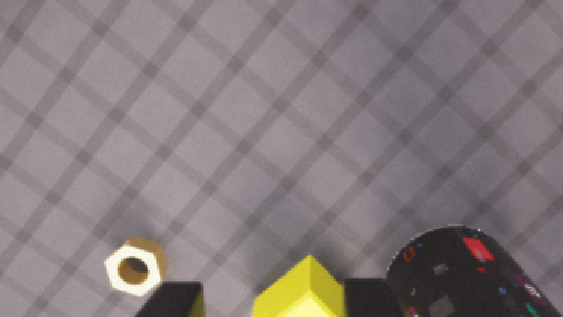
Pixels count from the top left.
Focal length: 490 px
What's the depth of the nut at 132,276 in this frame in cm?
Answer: It's about 20.0 centimeters away.
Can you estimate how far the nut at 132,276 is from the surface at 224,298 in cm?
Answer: It's about 3.8 centimeters.
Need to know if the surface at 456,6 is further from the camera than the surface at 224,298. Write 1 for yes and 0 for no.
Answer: 0
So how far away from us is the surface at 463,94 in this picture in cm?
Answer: Roughly 17.7 centimeters.
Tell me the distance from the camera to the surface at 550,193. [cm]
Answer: Roughly 18.4 centimeters.
